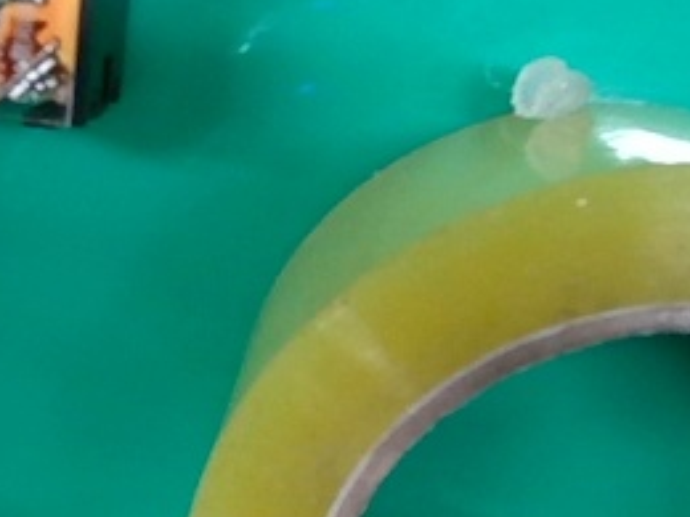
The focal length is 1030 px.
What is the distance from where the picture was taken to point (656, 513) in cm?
16.7

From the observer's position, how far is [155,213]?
15.2 cm

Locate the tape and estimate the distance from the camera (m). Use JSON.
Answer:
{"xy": [301, 515], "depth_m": 0.108}

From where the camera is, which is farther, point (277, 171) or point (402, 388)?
point (277, 171)

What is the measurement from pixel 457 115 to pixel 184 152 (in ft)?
0.131

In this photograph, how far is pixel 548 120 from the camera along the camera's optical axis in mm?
137

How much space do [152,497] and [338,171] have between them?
0.203ft

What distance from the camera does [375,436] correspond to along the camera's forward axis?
106mm

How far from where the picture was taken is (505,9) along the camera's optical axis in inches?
5.70

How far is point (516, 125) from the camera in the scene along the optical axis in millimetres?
139

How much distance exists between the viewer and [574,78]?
0.142 m

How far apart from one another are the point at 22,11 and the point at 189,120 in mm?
36

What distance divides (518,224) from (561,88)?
0.044 meters

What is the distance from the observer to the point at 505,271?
0.340 feet

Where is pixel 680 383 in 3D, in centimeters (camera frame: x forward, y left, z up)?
(16.0, -5.1, -1.9)

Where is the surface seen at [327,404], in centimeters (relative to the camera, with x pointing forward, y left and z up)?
(10.4, 0.2, -1.5)
